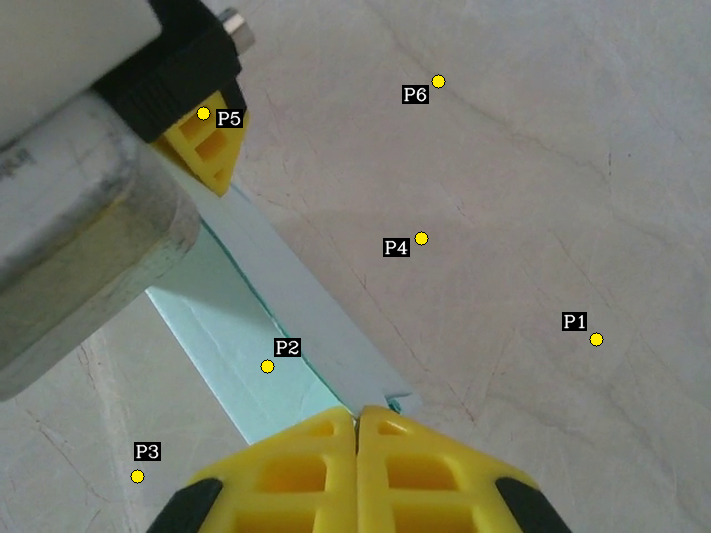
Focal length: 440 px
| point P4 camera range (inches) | 10.7 |
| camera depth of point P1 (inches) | 10.2 |
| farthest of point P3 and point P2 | point P3 |
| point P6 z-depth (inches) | 12.2 |
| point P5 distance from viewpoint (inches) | 5.0 |
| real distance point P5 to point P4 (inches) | 6.8 |
